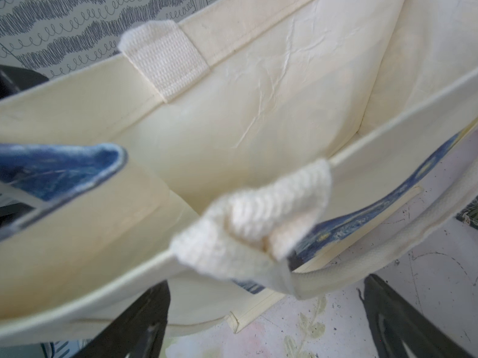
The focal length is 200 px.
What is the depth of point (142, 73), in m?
0.111
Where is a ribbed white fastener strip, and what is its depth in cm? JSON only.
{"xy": [156, 46], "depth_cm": 11.1}
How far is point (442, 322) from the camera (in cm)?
25.7
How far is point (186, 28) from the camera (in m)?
0.121
